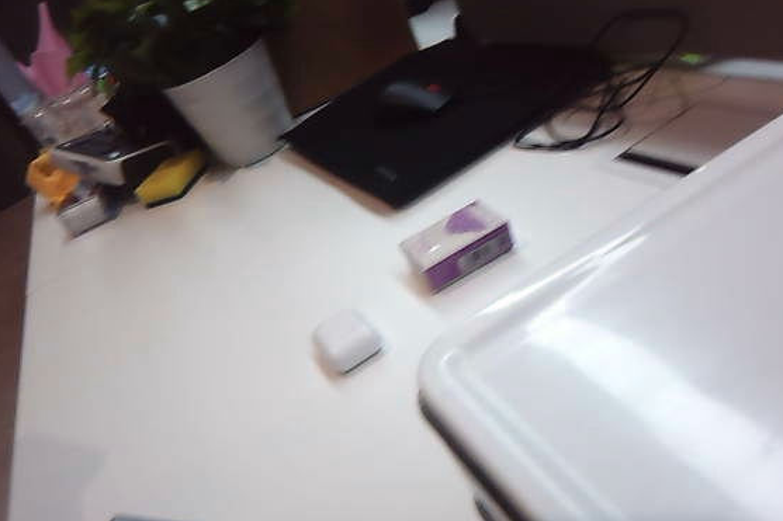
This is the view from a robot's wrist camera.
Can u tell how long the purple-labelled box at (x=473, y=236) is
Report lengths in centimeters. Somewhere around 7.4 centimeters.
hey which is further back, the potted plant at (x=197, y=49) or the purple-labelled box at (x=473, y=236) I think the potted plant.
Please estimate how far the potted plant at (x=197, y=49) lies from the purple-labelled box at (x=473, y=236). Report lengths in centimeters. Around 53.1 centimeters, point to point.
